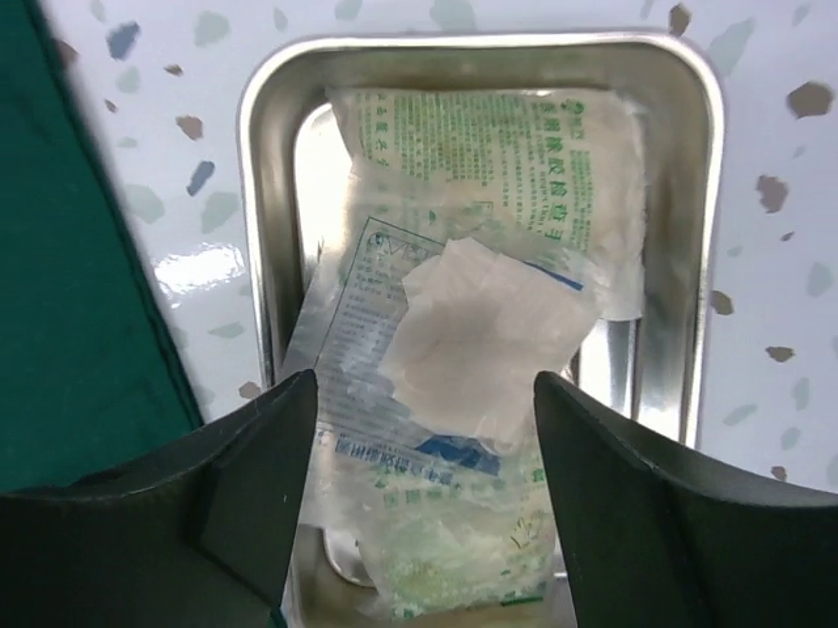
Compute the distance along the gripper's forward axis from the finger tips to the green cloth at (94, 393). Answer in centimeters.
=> 3.6 centimeters.
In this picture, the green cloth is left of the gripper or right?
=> Left.
